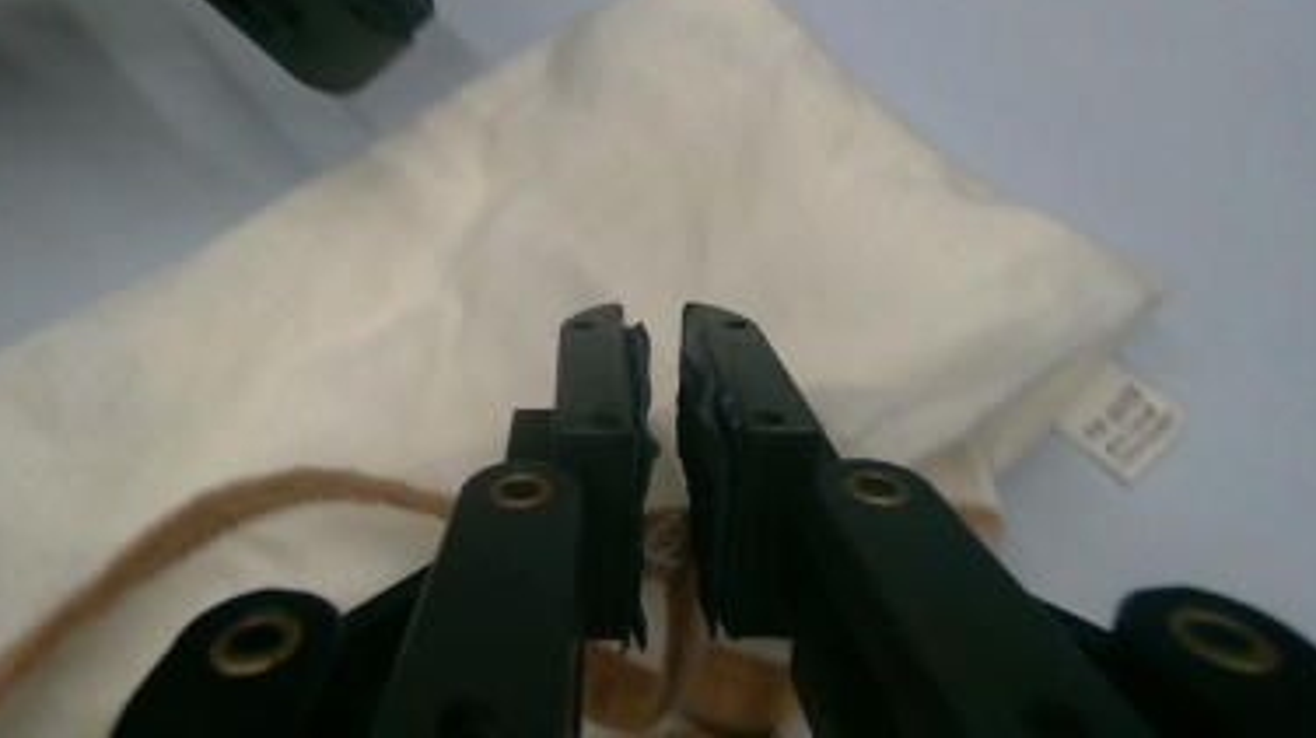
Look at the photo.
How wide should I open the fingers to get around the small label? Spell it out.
Two centimetres
